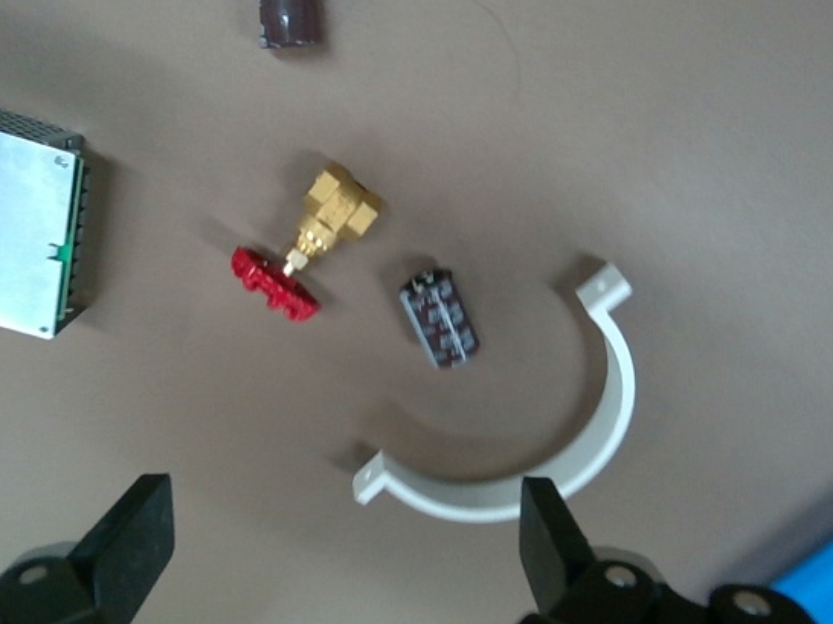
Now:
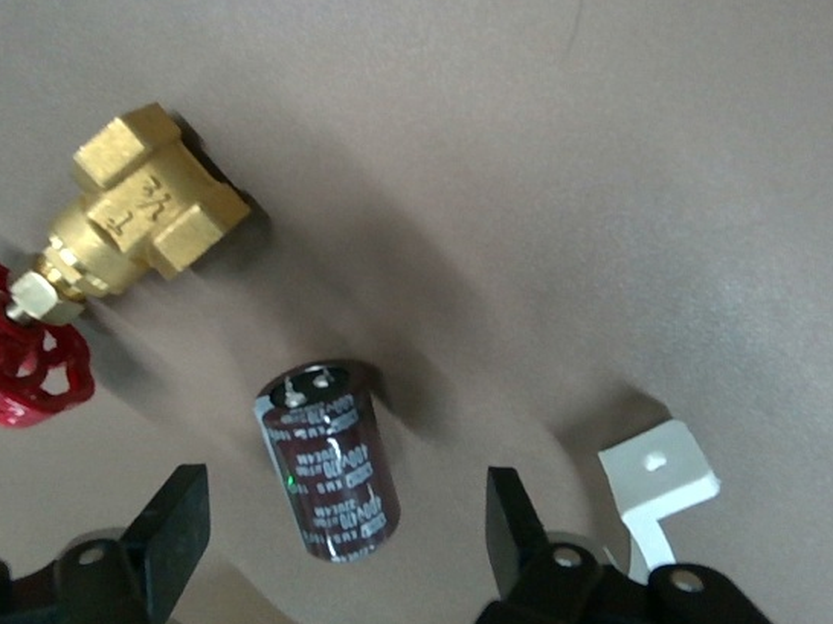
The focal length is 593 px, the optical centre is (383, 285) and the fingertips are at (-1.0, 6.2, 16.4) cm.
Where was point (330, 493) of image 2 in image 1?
[446, 330]
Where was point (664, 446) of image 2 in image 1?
[604, 277]
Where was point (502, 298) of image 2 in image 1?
[509, 220]
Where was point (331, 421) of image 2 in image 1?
[441, 294]
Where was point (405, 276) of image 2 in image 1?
[459, 219]
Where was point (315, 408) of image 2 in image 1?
[431, 288]
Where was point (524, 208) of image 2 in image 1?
[510, 173]
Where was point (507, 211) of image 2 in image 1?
[503, 176]
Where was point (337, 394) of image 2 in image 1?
[440, 280]
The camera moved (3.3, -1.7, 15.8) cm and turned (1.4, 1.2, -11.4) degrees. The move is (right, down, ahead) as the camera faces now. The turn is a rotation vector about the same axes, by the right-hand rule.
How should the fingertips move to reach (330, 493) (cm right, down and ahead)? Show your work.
Same point in image 1: (446, 330)
Lens distortion: small
Corrected for the turn = (446, 330) rotated by (-1.4, -1.2, 11.4) degrees = (422, 355)
Shift in y = 355 - 493 = -138 px
Pixels from centre = 355 - 285 = 70 px
Depth = (focal length * move down - pixels from centre * move ahead) / shift = (593 * (-1.7) - 70 * 15.8) / (-138) = (-1008.1 - 1106) / (-138) = -2114.1 / (-138) = 15.3 cm
Right of the camera = (x - centre x) * depth / focal length = (330 - 383) * 15.3 / 593 = -1.4 cm
Down from the camera = (y - centre y) * depth / focal length = (493 - 285) * 15.3 / 593 = 5.4 cm
Offset = (right, down, depth) - fingertips = (-1.4, 5.4, 15.3) - (-1.0, 6.2, 16.4) = (-0.4, -0.8, -1.1) cm
Would the fingertips close on that exact spot? yes
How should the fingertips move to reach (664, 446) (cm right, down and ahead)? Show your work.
Same point in image 1: (604, 277)
Lens distortion: small
Corrected for the turn = (604, 277) rotated by (-1.4, -1.2, 11.4) degrees = (586, 334)
Shift in y = 334 - 446 = -112 px
Pixels from centre = 334 - 285 = 49 px
Depth = (focal length * move down - pixels from centre * move ahead) / shift = (593 * (-1.7) - 49 * 15.8) / (-112) = (-1008.1 - 774.2) / (-112) = -1782.3 / (-112) = 15.9 cm
Right of the camera = (x - centre x) * depth / focal length = (664 - 383) * 15.9 / 593 = 7.5 cm
Down from the camera = (y - centre y) * depth / focal length = (446 - 285) * 15.9 / 593 = 4.3 cm
Offset = (right, down, depth) - fingertips = (7.5, 4.3, 15.9) - (-1.0, 6.2, 16.4) = (8.5, -1.9, -0.5) cm
Would the fingertips close on that exact spot? no
